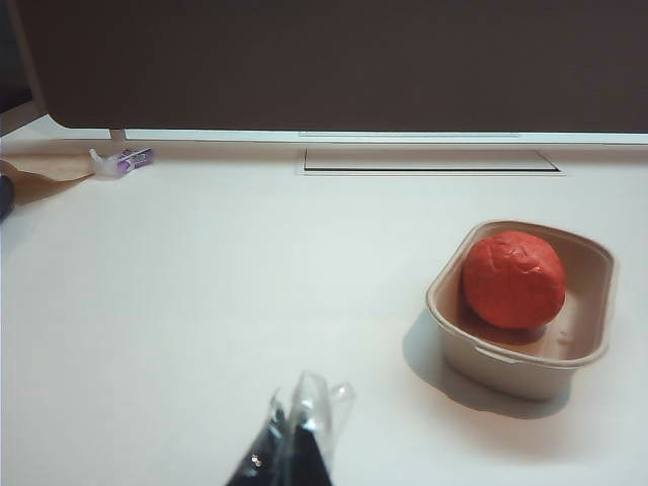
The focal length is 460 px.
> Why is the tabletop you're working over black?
The tabletop isn't black; it's white.
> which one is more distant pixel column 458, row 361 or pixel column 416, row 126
Pixel column 416, row 126
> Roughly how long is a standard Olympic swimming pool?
50 metres
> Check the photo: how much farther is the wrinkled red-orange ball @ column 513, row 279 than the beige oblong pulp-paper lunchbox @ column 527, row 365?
5.6 cm
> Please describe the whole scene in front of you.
I'm looking across a mostly bare white surface, with a beige open container holding a crinkly red ball on the right. At the far left there is some brown paper-like material beside a small crumpled clear and purple item. A large dark panel runs across the back, and the tips of my gripper show at the bottom.
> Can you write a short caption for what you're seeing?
A wrinkled red ball sits in a beige container on a white tabletop.
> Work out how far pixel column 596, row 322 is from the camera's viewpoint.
31.8 cm
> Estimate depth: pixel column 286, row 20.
68.4 cm
